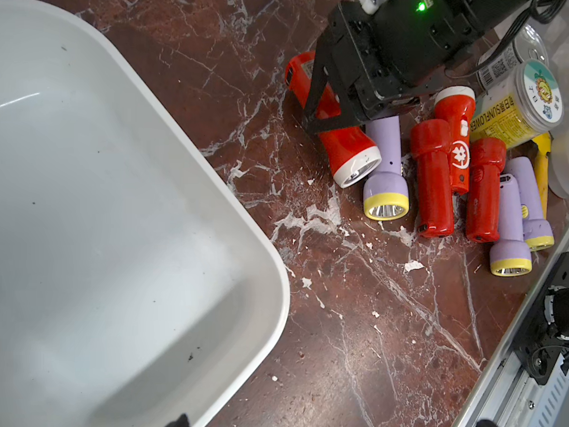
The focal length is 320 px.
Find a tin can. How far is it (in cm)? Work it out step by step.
Pixel: (521, 108)
Endpoints: (500, 82), (527, 141)
Size in the image = √((527 - 500)² + (141 - 82)²) = 65 px
Physical size ≈ 7.7 cm
Depth = focal length × physical size / size in the image = 320 × 7.7 / 65 = 37.9 cm
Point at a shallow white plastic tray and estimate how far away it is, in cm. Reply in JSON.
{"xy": [83, 281], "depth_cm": 22.2}
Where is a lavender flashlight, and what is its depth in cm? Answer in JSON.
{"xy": [385, 186], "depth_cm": 31.1}
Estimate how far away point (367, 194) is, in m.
0.321
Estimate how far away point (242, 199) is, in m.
0.286
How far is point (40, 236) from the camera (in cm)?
21.5
